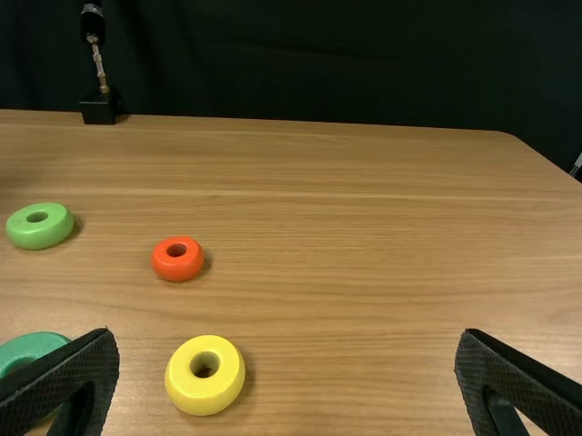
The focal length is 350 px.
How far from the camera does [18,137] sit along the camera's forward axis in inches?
19.23

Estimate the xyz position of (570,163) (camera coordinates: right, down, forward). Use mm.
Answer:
(624, -124, 763)

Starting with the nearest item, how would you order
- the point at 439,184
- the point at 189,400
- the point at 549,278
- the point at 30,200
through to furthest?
1. the point at 189,400
2. the point at 549,278
3. the point at 30,200
4. the point at 439,184

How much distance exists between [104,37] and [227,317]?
0.491 meters

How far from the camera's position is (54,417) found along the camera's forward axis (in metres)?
0.201

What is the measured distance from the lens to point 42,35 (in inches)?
24.77

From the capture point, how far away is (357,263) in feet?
1.084

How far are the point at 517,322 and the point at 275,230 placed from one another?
0.749 feet

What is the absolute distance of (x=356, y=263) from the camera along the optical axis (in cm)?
33.0

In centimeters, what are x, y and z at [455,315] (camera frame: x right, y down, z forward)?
(14.0, 7.9, 28.9)

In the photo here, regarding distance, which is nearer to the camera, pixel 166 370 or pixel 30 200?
pixel 166 370

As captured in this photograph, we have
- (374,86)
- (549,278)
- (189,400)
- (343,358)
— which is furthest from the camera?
(374,86)

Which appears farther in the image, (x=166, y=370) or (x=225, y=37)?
(x=225, y=37)

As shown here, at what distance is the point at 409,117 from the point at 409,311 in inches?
20.94

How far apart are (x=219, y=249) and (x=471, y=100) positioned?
0.619 m

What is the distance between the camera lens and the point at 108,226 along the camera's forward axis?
349 millimetres

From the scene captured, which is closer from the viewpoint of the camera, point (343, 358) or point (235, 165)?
point (343, 358)

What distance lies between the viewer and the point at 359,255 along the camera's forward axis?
34.0 cm

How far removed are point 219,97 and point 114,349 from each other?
670 millimetres

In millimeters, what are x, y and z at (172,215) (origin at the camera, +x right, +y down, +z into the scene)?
(-118, -4, 370)

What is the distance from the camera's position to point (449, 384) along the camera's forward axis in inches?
9.42

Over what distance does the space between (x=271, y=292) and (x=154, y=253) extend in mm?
103

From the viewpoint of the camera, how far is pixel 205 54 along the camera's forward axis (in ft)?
2.146
